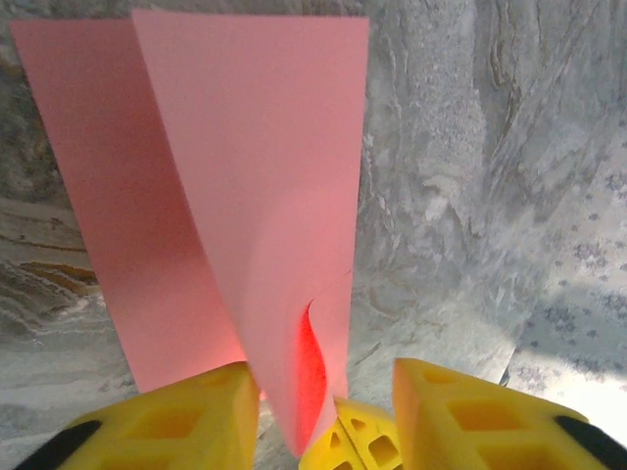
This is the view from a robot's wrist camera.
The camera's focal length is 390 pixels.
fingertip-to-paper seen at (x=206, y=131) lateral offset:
Left 3 cm.
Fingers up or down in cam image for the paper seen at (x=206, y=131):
Up.
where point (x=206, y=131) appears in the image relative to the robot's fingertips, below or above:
Above.
